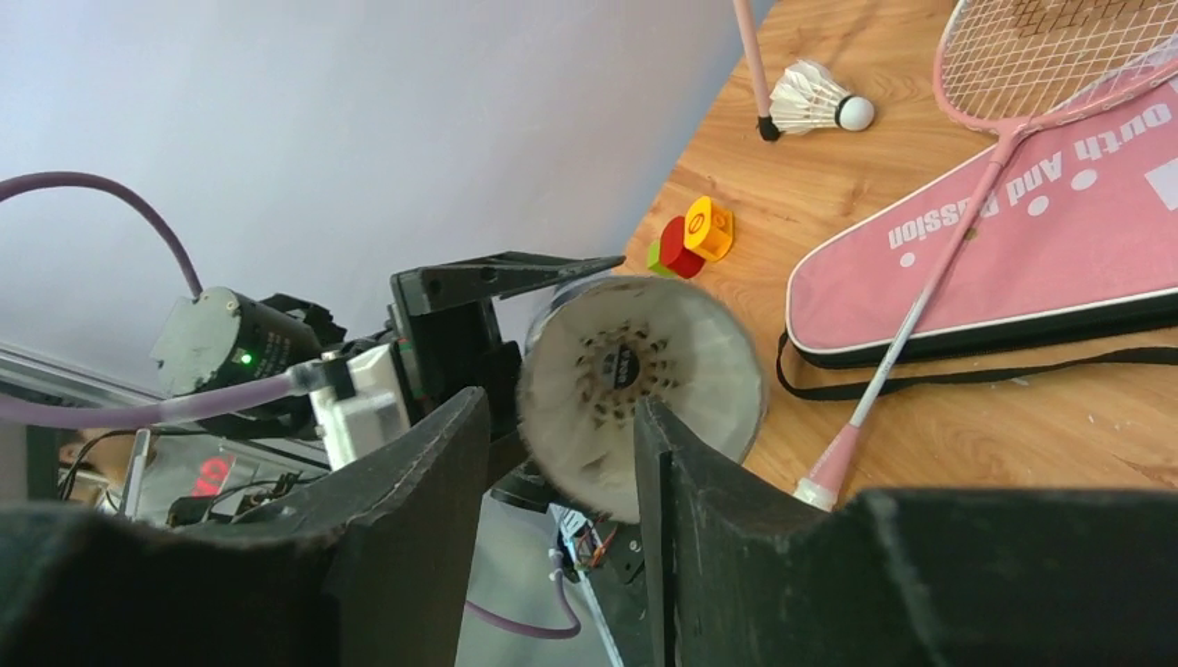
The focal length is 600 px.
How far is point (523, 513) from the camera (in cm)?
72.9
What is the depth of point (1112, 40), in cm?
33.8
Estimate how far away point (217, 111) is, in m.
0.63
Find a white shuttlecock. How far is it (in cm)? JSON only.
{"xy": [816, 104], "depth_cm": 51.4}
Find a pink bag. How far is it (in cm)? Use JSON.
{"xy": [1066, 270], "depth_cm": 31.2}
